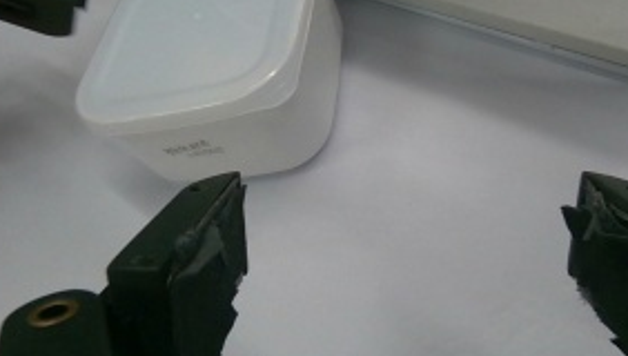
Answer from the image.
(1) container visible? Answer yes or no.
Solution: Yes.
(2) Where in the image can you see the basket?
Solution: Can't see any basket.
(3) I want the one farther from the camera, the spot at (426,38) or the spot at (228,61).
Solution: spot at (426,38)
